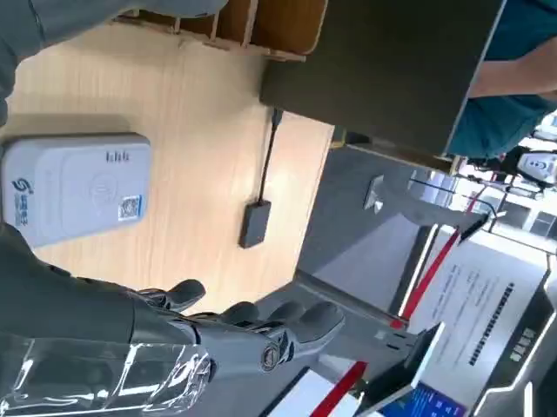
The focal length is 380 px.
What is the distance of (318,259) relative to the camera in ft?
10.324

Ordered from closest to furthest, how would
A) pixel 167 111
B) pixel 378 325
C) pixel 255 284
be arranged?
pixel 167 111 → pixel 255 284 → pixel 378 325

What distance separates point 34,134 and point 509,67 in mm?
789

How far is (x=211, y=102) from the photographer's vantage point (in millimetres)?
426

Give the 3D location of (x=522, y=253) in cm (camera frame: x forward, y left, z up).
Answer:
(531.4, -329.7, -61.1)

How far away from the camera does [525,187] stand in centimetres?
401.5

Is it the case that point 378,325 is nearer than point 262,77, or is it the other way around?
point 262,77

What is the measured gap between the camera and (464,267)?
18.802 ft

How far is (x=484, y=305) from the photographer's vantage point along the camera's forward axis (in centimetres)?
560.1

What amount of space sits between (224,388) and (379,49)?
8.476 ft

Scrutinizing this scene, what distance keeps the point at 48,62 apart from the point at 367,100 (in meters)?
0.279

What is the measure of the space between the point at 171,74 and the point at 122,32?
0.216 ft

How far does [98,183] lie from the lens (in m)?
0.307

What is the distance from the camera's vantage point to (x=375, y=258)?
4.534 m

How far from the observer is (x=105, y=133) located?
327mm

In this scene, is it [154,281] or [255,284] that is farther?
[255,284]

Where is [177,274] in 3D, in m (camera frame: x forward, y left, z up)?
(0.482, 0.133, -0.086)

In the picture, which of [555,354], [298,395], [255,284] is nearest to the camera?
[255,284]

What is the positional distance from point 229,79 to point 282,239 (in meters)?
0.348

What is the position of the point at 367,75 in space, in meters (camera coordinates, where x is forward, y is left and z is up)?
(0.372, -0.086, 0.130)

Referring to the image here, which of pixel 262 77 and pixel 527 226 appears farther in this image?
pixel 527 226

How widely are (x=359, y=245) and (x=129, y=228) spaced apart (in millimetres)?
3750

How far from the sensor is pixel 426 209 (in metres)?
3.467
